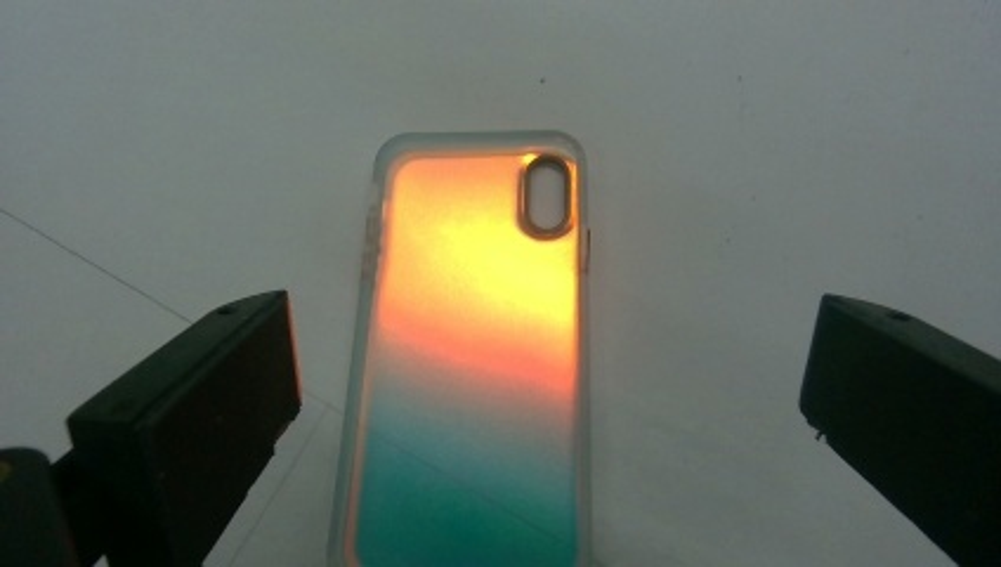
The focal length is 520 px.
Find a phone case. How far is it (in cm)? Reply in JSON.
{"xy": [463, 492], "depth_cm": 15.5}
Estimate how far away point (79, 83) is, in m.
0.212
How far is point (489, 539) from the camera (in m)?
0.151
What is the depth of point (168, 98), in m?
0.207
